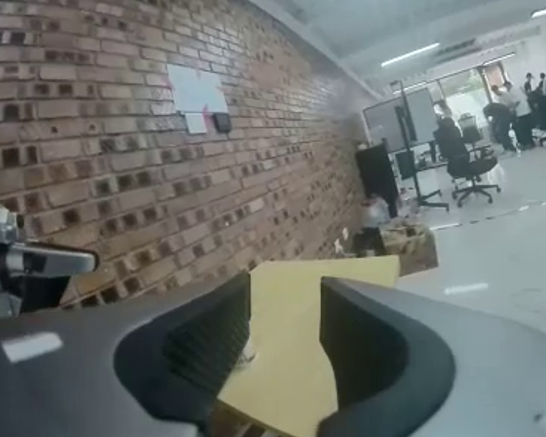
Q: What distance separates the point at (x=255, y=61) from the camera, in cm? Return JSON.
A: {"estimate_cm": 122.5}
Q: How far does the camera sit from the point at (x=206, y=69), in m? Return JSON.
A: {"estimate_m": 0.907}
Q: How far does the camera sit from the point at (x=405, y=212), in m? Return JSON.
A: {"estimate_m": 2.375}
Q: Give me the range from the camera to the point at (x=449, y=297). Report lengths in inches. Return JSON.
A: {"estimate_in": 50.5}
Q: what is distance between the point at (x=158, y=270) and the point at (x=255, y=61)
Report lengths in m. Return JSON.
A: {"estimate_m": 1.306}
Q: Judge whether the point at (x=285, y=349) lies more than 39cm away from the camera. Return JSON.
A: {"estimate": true}
